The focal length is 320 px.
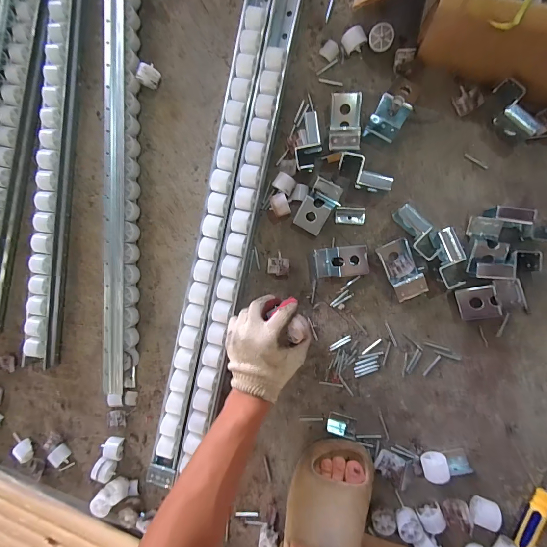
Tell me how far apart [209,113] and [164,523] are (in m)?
0.56

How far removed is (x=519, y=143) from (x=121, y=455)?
81.7 cm

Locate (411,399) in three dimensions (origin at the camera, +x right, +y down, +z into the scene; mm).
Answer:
(212, 192, 497)

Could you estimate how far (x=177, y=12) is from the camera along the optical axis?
523mm

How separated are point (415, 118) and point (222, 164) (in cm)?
30.0

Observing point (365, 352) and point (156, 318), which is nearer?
point (365, 352)

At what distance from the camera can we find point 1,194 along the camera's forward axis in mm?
547

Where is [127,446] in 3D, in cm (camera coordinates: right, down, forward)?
(-25.9, 30.7, 57.9)

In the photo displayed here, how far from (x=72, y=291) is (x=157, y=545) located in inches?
17.09

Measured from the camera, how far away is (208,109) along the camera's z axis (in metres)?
0.52

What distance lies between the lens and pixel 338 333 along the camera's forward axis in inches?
20.04

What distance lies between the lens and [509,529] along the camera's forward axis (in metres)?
0.47

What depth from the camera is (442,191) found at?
47.4 cm

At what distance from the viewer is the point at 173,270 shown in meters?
0.55

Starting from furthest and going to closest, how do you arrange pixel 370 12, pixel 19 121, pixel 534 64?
1. pixel 19 121
2. pixel 370 12
3. pixel 534 64

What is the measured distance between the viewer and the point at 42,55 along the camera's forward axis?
51.9 centimetres

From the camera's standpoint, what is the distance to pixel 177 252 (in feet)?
1.79

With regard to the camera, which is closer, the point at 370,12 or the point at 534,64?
the point at 534,64

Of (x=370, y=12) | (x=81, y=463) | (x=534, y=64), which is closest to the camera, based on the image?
(x=534, y=64)

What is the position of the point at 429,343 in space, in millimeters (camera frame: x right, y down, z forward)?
(237, 105, 488)

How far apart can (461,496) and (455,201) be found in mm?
438

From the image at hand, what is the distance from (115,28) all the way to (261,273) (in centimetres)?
46.2

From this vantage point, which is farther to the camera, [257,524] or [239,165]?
[257,524]
